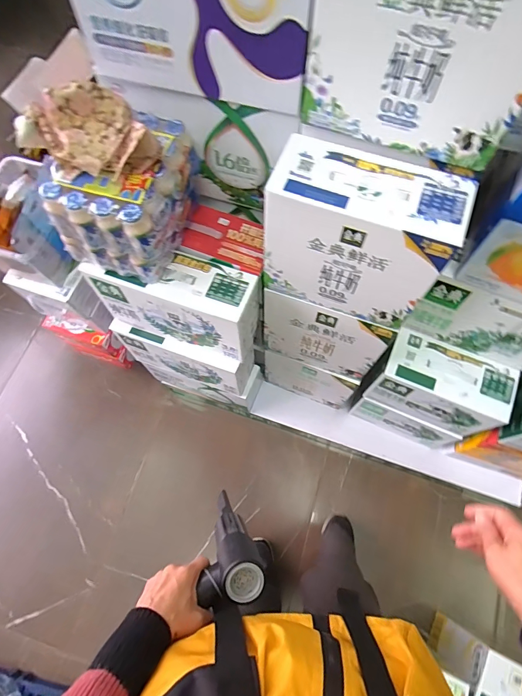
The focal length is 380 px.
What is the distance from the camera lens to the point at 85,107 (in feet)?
1.660

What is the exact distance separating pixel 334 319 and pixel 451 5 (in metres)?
0.461

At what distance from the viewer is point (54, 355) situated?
54.29 inches

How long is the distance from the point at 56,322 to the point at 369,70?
3.153 ft

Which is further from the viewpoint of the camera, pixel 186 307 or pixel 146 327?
pixel 146 327

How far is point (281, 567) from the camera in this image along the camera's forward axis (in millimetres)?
1154

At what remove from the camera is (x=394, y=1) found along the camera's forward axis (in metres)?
0.397

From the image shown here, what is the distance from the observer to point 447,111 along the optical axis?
470 millimetres

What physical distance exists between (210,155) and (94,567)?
3.737 ft

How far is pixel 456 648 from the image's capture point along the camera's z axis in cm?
96.6

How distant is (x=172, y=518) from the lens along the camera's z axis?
3.885 ft

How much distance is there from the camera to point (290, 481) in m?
1.250

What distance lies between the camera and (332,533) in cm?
110.6

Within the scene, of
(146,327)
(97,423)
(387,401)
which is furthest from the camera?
(97,423)

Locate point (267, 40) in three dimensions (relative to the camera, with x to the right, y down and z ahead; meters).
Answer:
(0.008, -0.384, 0.479)

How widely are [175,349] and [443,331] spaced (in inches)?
23.88

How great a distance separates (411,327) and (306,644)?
2.174ft

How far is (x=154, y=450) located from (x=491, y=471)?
106.7 centimetres

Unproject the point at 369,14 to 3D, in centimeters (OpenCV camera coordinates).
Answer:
(11.6, -35.9, 41.2)

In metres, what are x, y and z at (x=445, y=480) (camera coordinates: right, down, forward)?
(0.576, 0.415, 1.197)

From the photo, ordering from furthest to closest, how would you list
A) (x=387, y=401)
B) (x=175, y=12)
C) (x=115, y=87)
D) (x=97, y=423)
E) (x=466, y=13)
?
(x=97, y=423) → (x=387, y=401) → (x=115, y=87) → (x=175, y=12) → (x=466, y=13)

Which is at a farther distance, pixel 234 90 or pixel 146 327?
pixel 146 327
